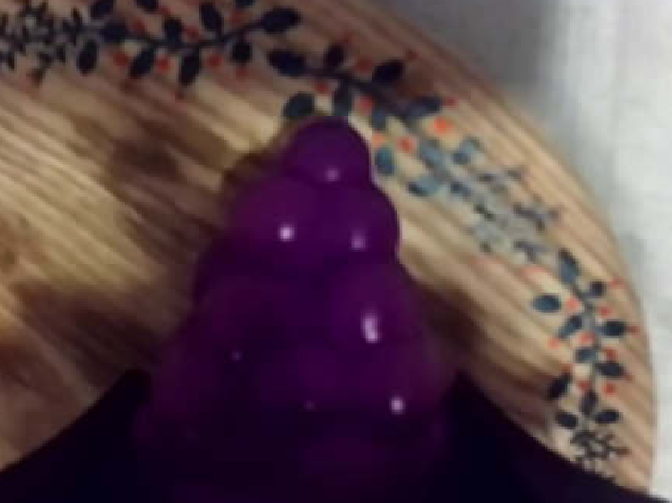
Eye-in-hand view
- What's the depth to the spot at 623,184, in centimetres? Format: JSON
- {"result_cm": 14.4}
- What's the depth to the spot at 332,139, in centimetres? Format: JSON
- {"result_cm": 10.9}
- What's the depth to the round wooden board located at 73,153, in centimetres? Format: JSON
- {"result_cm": 12.8}
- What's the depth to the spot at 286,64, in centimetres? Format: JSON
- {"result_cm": 12.4}
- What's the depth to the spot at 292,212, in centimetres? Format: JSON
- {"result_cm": 10.4}
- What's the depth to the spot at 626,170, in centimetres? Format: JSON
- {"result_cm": 14.3}
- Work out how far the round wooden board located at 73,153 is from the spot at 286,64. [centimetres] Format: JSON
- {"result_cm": 5.3}
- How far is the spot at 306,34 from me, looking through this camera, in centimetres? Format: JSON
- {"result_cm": 12.2}
